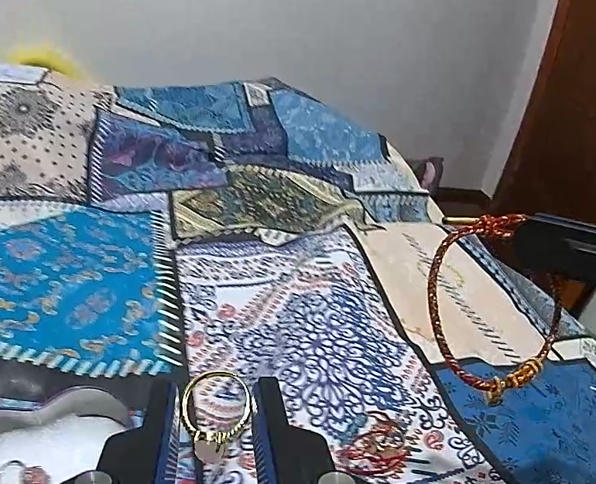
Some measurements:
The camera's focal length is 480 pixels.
patchwork bedspread in frame = Yes.
pink stone (x, y) = (38, 478)
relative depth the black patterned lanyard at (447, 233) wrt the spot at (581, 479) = Not in this picture.
